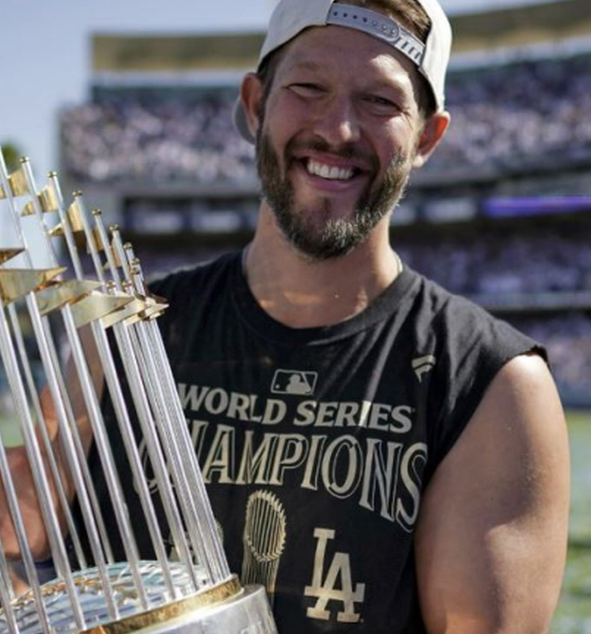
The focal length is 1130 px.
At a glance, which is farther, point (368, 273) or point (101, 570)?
point (368, 273)

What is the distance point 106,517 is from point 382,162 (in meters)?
0.70

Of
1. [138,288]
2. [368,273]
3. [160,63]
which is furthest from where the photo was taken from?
[160,63]

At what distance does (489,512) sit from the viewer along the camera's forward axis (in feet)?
5.29

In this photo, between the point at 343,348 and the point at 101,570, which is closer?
the point at 101,570

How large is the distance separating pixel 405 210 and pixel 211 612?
38693mm

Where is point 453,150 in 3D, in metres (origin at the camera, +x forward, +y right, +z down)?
(39.39, 5.40, -5.69)

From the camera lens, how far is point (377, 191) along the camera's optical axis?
173 cm

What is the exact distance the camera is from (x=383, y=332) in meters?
1.79

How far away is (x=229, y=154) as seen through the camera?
42917mm

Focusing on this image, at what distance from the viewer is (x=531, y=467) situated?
1628 mm

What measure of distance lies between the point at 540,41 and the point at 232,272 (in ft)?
139

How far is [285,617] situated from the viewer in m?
1.65

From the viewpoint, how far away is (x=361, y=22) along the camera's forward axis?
1.68 m

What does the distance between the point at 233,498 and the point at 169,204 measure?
42229 millimetres

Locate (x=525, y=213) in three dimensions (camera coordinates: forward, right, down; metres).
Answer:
(37.69, 7.51, -3.37)

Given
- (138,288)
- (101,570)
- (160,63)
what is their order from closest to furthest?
(101,570)
(138,288)
(160,63)

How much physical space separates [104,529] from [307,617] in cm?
32

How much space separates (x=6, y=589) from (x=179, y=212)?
42.2 meters

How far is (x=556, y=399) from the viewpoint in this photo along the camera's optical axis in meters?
1.72

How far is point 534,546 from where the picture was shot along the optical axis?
161 centimetres

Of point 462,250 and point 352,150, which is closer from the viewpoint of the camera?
point 352,150

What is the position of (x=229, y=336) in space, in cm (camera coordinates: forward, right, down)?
(184, -11, 3)
